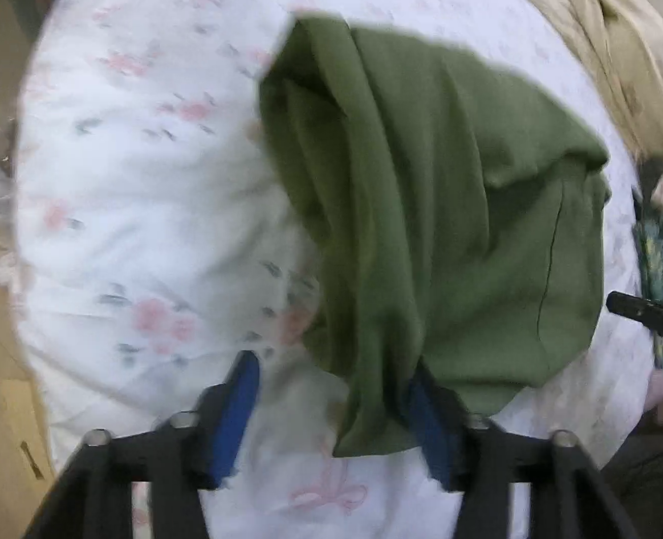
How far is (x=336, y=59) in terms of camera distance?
8.9 cm

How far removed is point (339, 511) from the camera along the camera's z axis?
0.148 metres

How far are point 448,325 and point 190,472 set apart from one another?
12.6cm

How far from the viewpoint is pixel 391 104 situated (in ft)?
0.326

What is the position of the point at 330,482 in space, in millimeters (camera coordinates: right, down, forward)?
(-1, 121, 149)

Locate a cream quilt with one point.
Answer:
(633, 56)

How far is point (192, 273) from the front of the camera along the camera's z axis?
148 mm

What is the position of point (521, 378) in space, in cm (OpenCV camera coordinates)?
(11.2, 6.3, 15.2)

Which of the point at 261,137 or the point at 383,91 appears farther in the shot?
the point at 261,137

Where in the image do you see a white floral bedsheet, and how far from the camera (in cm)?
[134, 208], 14.3 cm

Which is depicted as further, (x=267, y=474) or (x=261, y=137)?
(x=261, y=137)

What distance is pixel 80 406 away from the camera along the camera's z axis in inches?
4.13

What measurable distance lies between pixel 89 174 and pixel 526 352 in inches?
10.94

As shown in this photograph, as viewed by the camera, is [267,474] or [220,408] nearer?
[220,408]

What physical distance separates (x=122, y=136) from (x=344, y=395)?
203 mm

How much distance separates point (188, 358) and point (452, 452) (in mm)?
125

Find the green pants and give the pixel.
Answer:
(434, 208)

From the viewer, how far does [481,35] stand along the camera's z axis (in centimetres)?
29.1

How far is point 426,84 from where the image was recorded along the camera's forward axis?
10.4 centimetres

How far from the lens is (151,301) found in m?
0.137
